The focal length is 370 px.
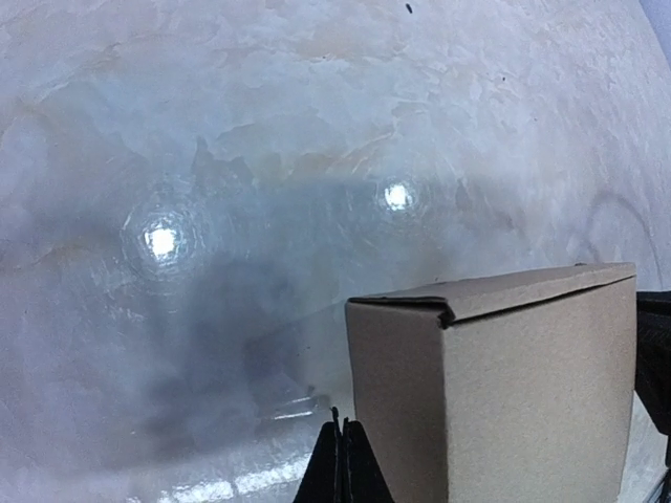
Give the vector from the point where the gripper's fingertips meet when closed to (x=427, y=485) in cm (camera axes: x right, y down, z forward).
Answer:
(2.3, 1.3, -0.9)

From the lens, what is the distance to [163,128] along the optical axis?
4.59 inches

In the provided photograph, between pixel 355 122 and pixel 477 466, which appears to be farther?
pixel 355 122

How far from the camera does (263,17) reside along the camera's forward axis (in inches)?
5.22

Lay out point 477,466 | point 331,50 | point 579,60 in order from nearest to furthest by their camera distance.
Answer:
point 477,466, point 331,50, point 579,60

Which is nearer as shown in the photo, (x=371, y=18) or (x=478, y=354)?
(x=478, y=354)

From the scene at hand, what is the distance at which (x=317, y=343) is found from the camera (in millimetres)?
131

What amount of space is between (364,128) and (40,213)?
12.8cm

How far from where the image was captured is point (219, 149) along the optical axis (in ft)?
0.406

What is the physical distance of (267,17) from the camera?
133 mm

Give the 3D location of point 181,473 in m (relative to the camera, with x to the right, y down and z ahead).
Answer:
(-0.056, 0.079, 0.109)

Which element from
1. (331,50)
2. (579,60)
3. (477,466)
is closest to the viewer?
(477,466)

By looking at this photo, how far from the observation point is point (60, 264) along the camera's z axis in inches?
3.97

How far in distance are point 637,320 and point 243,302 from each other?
0.532ft

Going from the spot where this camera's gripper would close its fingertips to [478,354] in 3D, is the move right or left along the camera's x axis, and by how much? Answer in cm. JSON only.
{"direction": "right", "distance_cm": 3.2}

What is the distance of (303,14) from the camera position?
0.139 m

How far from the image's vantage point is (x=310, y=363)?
0.130 metres

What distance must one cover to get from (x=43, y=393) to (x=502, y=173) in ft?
0.719

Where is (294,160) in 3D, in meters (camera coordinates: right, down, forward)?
(-0.016, -0.034, 0.133)

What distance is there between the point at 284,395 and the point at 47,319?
8.9 cm

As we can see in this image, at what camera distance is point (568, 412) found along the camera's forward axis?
0.093 meters

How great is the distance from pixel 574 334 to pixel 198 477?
13.6 cm

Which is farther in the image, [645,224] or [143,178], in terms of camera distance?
[645,224]

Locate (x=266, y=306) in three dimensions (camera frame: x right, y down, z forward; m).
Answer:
(-0.024, 0.019, 0.126)

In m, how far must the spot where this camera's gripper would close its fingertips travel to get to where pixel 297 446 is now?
0.041

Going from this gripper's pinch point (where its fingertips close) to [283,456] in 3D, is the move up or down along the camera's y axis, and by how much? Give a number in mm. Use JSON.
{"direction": "down", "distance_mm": 25}

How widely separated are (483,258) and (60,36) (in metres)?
0.209
